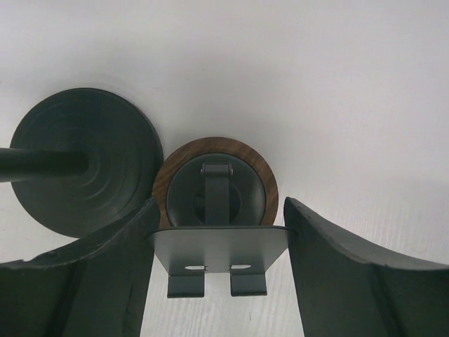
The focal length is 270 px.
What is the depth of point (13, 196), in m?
0.211
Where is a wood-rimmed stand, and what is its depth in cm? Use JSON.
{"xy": [215, 189], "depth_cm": 16.5}
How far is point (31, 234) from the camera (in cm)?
21.2
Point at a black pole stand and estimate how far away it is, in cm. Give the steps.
Pixel: (84, 161)
Edge pixels: (28, 211), (138, 109)
Size in pixels = sqrt((138 - 28)^2 + (211 - 109)^2) = 150 px
Real size ≈ 11.2 cm
Distance = focal length * real size / size in pixels = 270 * 11.2 / 150 = 20.2 cm
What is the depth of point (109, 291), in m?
0.084
